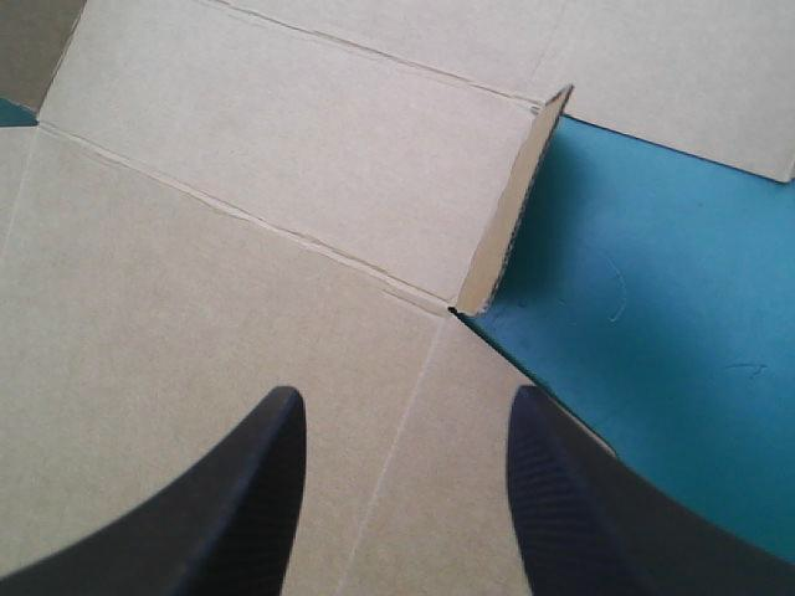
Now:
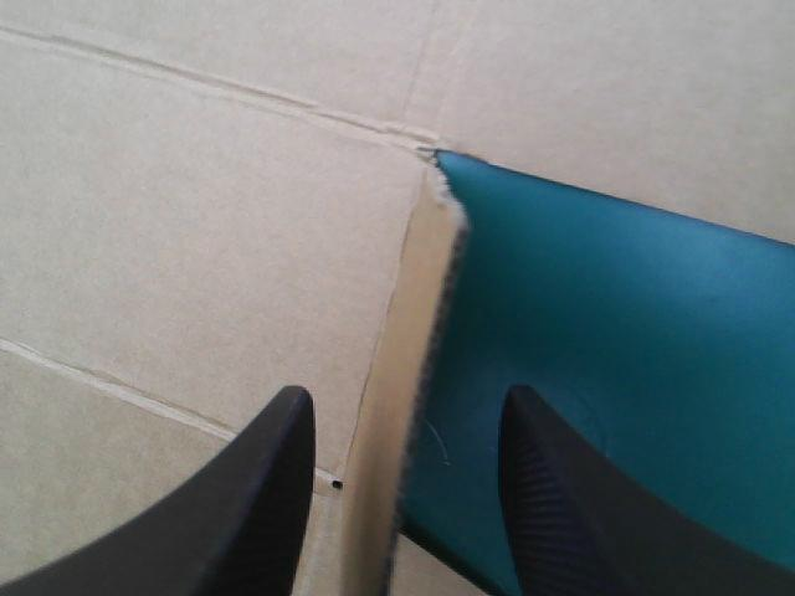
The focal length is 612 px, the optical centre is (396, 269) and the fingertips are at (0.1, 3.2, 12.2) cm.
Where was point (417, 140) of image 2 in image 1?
[532, 103]
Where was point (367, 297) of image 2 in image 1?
[486, 194]
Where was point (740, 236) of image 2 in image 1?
[720, 166]
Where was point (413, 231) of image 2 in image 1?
[523, 150]
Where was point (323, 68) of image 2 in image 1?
[481, 59]
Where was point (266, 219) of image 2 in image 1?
[430, 145]
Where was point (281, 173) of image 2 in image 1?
[444, 118]
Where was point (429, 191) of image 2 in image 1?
[537, 121]
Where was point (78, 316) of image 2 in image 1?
[299, 200]
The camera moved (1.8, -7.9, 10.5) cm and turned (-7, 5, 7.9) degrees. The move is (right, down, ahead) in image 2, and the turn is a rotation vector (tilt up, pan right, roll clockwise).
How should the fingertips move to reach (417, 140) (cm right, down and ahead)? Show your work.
Same point in image 1: (532, 103)
Lens distortion: small
Without the rotation = (532, 103) rotated by (7, -5, -7.9) degrees = (452, 8)
Shift in y = 8 - 140 = -132 px
Pixels from centre = 8 - 269 = -261 px
Depth = (focal length · move down - pixels from centre · move ahead) / shift = (612 · (-7.9) - (-261) · 10.5) / (-132) = (-4834.8 - (-2740.5)) / (-132) = -2094.3 / (-132) = 15.9 cm
Right of the camera = (x - centre x) · depth / focal length = (417 - 396) · 15.9 / 612 = 0.5 cm
Down from the camera = (y - centre y) · depth / focal length = (140 - 269) · 15.9 / 612 = -3.4 cm
Offset = (right, down, depth) - fingertips = (0.5, -3.4, 15.9) - (0.1, 3.2, 12.2) = (0.4, -6.6, 3.7) cm
Between the fingers? no
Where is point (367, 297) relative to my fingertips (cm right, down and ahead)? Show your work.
Same point in image 1: (486, 194)
Lens distortion: small
Without the rotation = (486, 194) rotated by (7, -5, -7.9) degrees = (417, 109)
Shift in y = 109 - 297 = -188 px
Pixels from centre = 109 - 269 = -160 px
Depth = (focal length · move down - pixels from centre · move ahead) / shift = (612 · (-7.9) - (-160) · 10.5) / (-188) = (-4834.8 - (-1680)) / (-188) = -3154.8 / (-188) = 16.8 cm
Right of the camera = (x - centre x) · depth / focal length = (367 - 396) · 16.8 / 612 = -0.8 cm
Down from the camera = (y - centre y) · depth / focal length = (297 - 269) · 16.8 / 612 = 0.8 cm
Offset = (right, down, depth) - fingertips = (-0.8, 0.8, 16.8) - (0.1, 3.2, 12.2) = (-0.9, -2.4, 4.6) cm
Between the fingers? no
